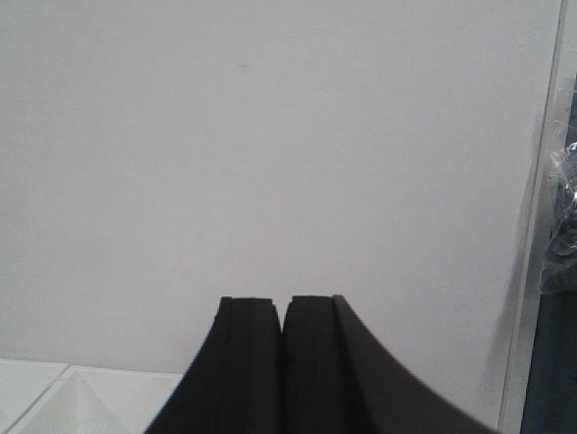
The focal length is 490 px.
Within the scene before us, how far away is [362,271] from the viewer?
68.8 cm

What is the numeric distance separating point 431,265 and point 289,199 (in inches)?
8.46

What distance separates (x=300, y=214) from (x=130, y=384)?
1.055 ft

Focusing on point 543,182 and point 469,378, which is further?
point 469,378

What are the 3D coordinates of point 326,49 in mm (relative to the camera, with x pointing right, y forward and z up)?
(51, 638, 219)

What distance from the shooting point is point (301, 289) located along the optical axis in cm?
70.1

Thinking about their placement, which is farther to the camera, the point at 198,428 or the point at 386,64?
the point at 386,64

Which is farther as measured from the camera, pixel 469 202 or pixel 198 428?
pixel 469 202

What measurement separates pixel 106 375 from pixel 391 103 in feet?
1.720

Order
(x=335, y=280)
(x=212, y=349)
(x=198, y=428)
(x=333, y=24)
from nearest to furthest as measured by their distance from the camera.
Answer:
(x=198, y=428)
(x=212, y=349)
(x=333, y=24)
(x=335, y=280)

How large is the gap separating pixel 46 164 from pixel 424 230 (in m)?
0.531

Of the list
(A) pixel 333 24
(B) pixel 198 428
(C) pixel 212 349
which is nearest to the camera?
(B) pixel 198 428

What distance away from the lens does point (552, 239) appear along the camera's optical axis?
0.595 m

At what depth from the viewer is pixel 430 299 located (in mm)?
690

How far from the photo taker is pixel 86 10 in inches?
25.30

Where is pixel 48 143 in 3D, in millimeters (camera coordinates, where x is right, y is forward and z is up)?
(-332, 677, 103)

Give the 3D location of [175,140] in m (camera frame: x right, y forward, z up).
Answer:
(-0.155, 0.668, 0.105)

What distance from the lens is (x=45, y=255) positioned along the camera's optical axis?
0.706 metres

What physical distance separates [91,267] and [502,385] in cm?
60.4

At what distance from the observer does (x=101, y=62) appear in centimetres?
65.4

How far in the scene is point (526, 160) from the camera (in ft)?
2.134

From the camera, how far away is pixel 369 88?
0.645 meters

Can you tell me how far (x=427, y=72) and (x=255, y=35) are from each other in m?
0.230
